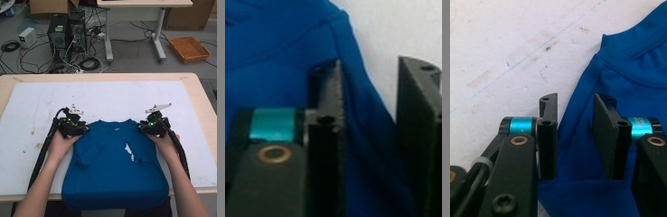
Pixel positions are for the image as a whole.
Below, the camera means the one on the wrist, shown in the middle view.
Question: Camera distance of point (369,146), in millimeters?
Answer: About 98 millimeters.

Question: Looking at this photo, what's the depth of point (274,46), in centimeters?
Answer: About 10.7 centimeters.

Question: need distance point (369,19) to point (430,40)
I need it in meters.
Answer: About 0.020 meters.

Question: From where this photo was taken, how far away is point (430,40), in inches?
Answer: About 4.9 inches.

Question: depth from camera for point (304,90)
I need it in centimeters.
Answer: About 10.4 centimeters.

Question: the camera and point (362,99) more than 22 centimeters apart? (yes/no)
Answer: No.

